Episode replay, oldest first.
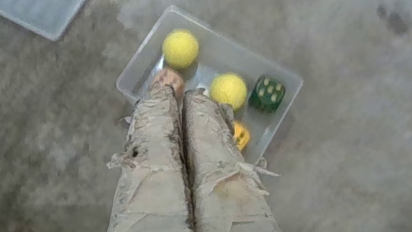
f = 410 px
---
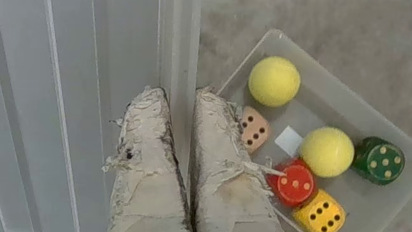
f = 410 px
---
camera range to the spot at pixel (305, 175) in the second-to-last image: 28.6 in
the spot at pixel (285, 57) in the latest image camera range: 21.6 in
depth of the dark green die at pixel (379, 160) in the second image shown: 21.7 in
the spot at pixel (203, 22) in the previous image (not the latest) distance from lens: 31.2 in
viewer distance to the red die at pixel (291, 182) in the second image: 21.1 in
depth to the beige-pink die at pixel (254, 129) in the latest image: 21.0 in
